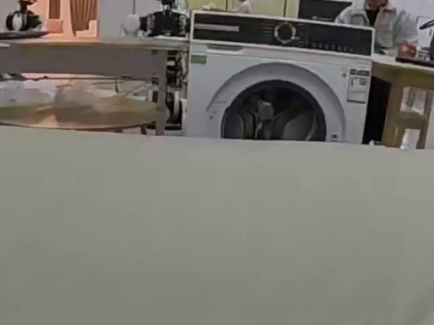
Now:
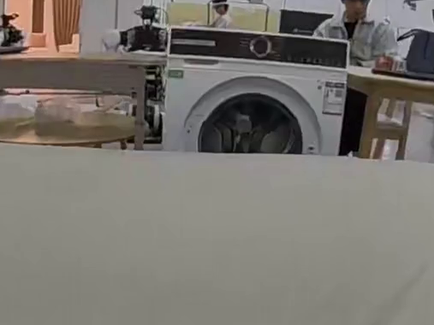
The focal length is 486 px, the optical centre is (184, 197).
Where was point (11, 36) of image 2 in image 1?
[29, 21]
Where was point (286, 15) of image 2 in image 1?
[304, 3]
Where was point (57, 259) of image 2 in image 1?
[86, 245]
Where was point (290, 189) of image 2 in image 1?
[315, 178]
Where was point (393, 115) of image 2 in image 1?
[414, 104]
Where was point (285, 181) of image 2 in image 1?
[310, 170]
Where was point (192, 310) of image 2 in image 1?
[228, 299]
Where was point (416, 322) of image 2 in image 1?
out of view
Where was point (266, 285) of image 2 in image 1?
[302, 274]
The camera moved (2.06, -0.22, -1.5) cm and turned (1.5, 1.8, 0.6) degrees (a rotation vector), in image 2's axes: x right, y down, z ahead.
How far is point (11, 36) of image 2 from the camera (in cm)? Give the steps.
Match in image 1: (29, 21)
Lens distortion: too large to triangulate
Estimated depth: about 365.4 cm
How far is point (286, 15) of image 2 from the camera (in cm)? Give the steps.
Match in image 1: (304, 3)
Lens distortion: too large to triangulate
Estimated depth: about 777.1 cm
